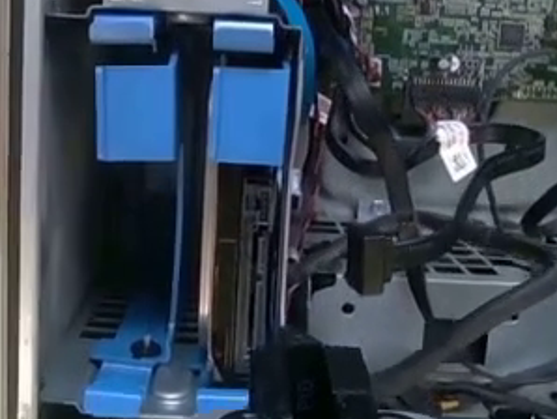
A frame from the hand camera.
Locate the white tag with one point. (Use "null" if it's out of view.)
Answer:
453,150
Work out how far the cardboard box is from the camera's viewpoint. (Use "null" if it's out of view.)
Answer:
null
